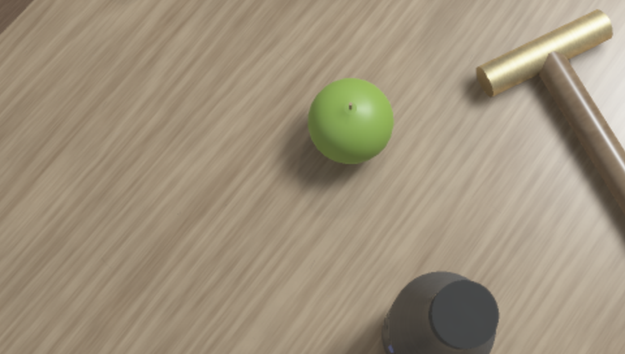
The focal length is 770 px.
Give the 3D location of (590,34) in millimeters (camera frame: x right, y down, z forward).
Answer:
(219, -112, 588)

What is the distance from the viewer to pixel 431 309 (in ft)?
1.13

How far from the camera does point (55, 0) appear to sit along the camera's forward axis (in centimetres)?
64.7

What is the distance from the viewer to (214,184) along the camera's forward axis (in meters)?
0.60

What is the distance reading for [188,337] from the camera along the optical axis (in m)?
0.57

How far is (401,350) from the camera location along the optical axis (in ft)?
1.39

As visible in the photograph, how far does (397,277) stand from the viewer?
22.70 inches

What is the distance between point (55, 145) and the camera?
2.022ft

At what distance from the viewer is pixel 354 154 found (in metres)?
0.56

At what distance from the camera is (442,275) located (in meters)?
0.43
